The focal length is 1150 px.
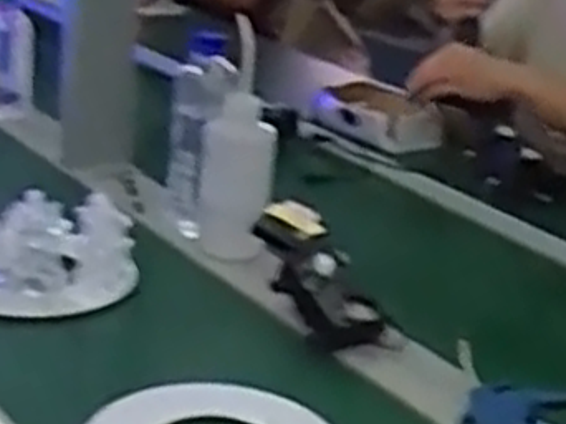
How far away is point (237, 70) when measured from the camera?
120.7cm

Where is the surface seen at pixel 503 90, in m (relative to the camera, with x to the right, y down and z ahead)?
(0.305, -0.167, 1.597)

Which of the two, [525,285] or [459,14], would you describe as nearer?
[525,285]

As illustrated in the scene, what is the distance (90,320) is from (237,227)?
22.4 centimetres

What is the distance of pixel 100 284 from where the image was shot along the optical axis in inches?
44.32

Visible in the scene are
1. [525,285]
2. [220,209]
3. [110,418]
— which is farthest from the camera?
[525,285]

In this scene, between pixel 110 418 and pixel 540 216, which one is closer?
pixel 110 418

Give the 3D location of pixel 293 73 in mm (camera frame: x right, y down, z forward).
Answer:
(24, -297, 2516)

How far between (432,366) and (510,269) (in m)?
0.480

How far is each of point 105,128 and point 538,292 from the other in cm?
74.8

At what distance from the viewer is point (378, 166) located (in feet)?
5.062

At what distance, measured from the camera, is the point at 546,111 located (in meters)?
1.557

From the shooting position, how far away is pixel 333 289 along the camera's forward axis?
1.042 meters

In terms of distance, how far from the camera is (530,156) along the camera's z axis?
1.447 m

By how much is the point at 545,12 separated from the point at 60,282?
3.539 feet

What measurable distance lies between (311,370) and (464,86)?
0.707 metres

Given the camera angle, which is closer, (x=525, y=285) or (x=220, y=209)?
(x=220, y=209)

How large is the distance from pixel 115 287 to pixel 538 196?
24.97 inches

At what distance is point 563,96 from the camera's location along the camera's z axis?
1552 millimetres

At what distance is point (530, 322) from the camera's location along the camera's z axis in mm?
1469

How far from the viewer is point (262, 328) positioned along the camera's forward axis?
1.060 m

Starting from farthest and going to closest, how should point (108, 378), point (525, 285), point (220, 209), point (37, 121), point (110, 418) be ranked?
1. point (37, 121)
2. point (525, 285)
3. point (220, 209)
4. point (108, 378)
5. point (110, 418)

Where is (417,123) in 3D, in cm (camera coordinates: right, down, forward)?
(19.0, -12.4, 163.3)
